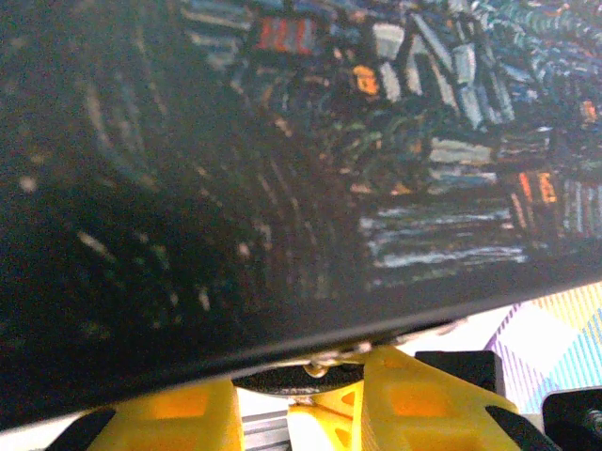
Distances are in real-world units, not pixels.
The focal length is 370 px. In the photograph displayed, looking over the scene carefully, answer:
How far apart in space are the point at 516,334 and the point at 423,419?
0.70 m

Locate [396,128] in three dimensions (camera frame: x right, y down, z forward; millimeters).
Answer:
(21, -20, 76)

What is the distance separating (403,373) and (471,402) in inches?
0.53

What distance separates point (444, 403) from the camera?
63 mm

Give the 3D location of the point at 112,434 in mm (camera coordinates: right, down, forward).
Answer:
(-28, 32, 56)

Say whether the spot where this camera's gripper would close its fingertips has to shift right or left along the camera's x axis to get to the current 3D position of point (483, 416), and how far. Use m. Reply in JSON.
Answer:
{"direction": "right", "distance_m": 0.030}

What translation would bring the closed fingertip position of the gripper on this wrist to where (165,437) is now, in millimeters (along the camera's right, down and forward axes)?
(-20, -3, -38)

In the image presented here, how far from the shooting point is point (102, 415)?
0.189 ft

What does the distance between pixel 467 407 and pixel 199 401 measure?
4.6 cm

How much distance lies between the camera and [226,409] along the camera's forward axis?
6.3 cm

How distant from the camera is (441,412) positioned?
0.06 meters

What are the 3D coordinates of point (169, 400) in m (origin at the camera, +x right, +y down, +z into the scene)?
(-0.022, 0.031, 0.065)

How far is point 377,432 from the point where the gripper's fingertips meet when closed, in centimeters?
3.8

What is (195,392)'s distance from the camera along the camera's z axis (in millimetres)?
67

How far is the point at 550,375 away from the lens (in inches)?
23.07

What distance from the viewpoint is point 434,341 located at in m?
0.50

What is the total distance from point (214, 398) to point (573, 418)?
0.14 meters

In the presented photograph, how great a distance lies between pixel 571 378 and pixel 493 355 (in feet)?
1.81

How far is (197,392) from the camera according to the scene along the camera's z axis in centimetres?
6.7

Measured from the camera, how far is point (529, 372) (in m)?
0.61
